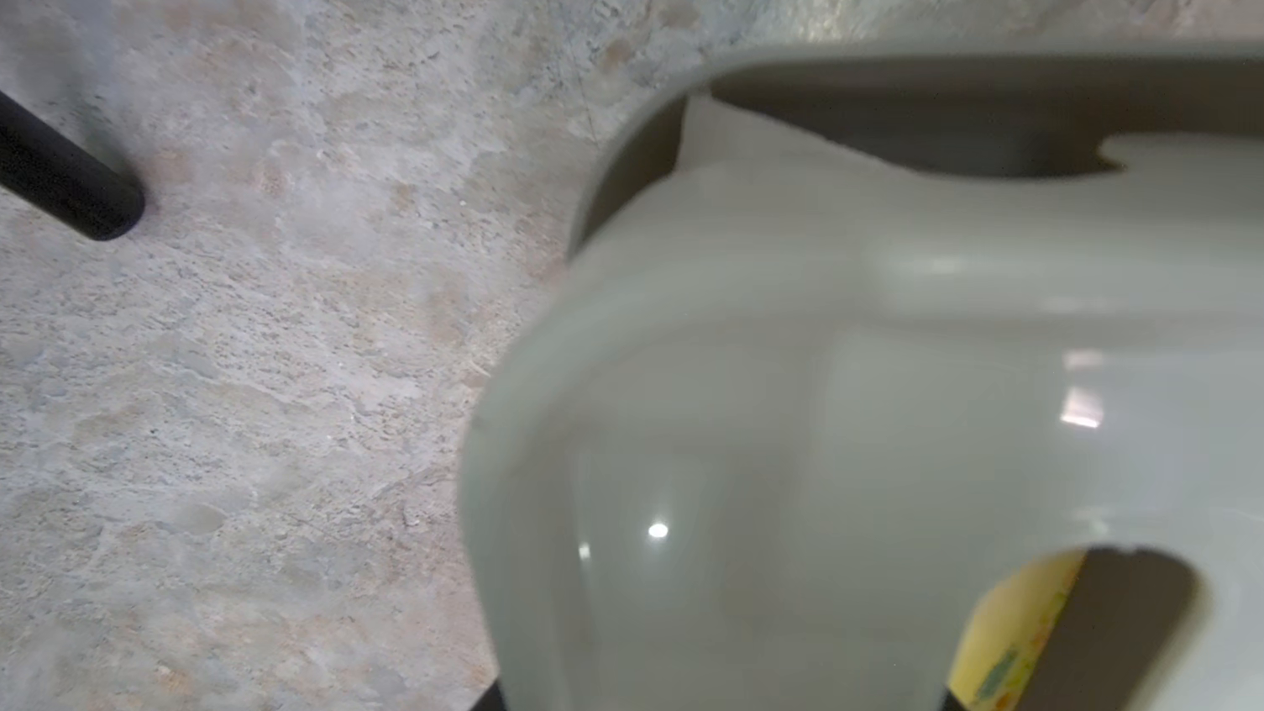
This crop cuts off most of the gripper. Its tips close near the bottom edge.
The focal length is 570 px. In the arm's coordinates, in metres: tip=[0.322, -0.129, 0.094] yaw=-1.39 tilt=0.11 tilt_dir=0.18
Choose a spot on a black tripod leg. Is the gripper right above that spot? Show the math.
Black tripod leg: at (62, 186)
Spot straight below the gripper: (714, 447)
Error right in the picture ~ -0.148 m
Error up in the picture ~ 0.076 m
Picture right, in the arm's axes = (cos(yaw), sin(yaw)) = (cos(-1.39), sin(-1.39)) = (0.180, -0.984)
Picture up, in the arm's axes = (-sin(yaw), cos(yaw)) = (0.984, 0.180)
Move = error right * picture right + error up * picture up = -0.148 * (0.180, -0.984) + 0.076 * (0.984, 0.180) = (0.048, 0.159) m
Target = tip + move = (0.322, -0.129) + (0.048, 0.159) = (0.370, 0.030) m
Length of the move = sqrt(0.048**2 + 0.159**2) = 0.166 m
Lined up (within 0.02 m)? 0.166 >= 0.02, so no
